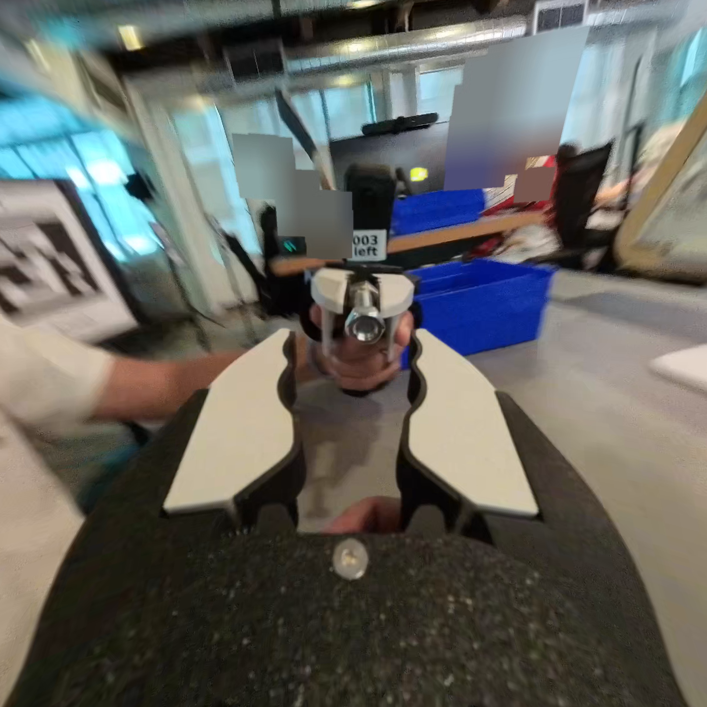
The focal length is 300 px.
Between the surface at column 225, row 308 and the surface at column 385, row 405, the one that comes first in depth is the surface at column 385, row 405.
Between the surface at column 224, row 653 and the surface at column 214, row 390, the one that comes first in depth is the surface at column 224, row 653.
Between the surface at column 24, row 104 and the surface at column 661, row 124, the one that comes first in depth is the surface at column 24, row 104.
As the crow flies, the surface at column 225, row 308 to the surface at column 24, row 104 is 2.89 m.
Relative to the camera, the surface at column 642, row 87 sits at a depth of 4.36 m.
